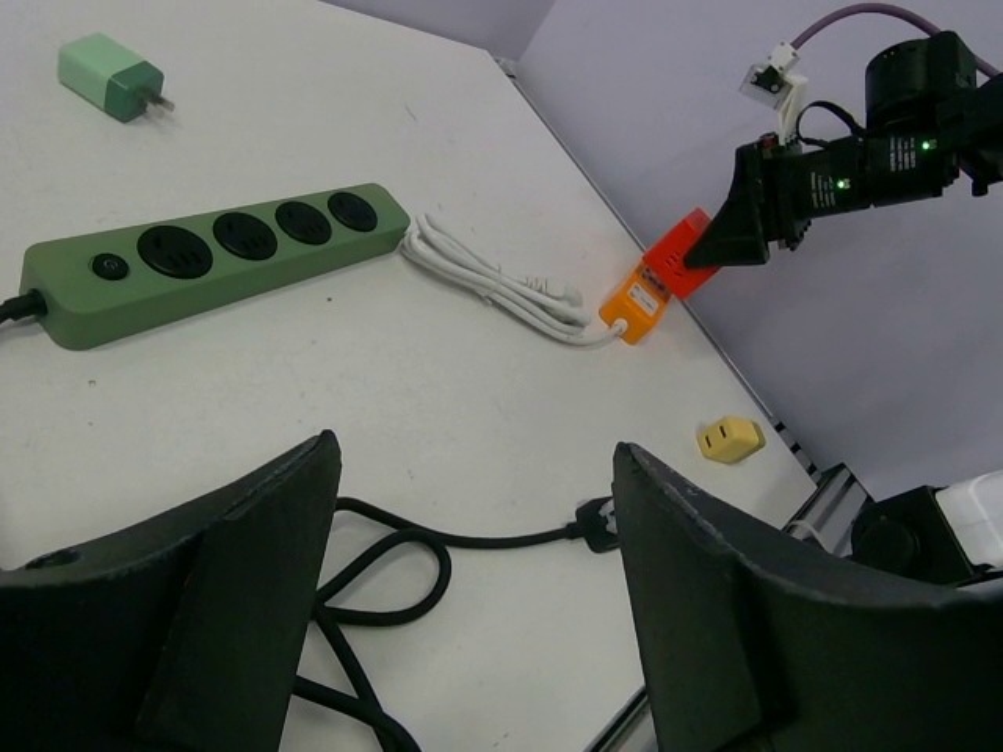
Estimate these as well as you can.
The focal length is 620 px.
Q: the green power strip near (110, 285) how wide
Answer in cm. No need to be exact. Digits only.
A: 5
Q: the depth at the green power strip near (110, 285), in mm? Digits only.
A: 296
